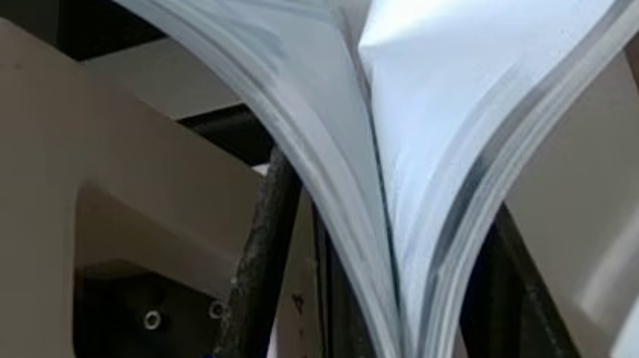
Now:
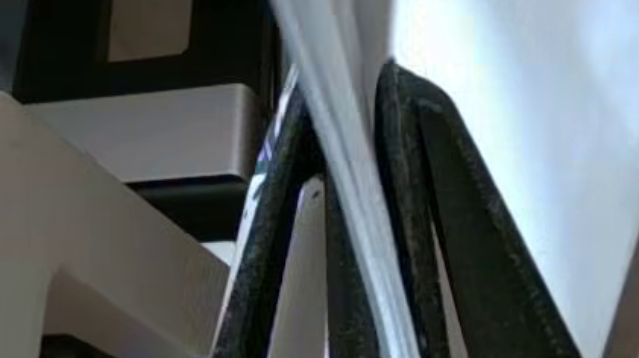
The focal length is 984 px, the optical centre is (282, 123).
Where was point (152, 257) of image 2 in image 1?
[195, 176]
